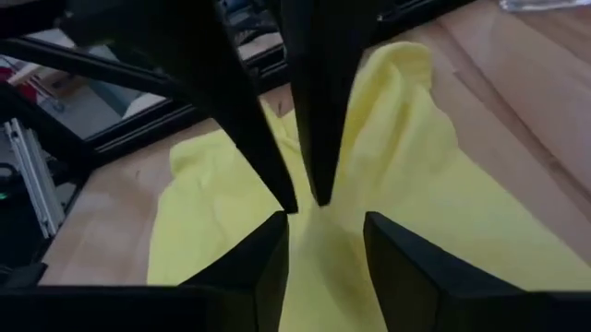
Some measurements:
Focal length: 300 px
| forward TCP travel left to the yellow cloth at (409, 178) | 8.4cm. |
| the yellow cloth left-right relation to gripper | Right. |
